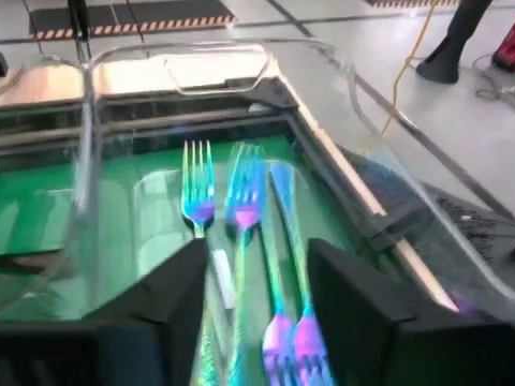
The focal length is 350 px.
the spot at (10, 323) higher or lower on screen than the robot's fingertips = Lower.
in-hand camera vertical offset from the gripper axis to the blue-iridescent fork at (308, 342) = Down by 9.7 centimeters.
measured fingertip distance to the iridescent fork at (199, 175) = 18.7 centimeters.
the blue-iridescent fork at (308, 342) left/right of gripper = Right.
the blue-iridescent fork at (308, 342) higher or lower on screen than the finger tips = Lower.
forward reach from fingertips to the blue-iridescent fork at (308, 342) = 6.5 centimeters.
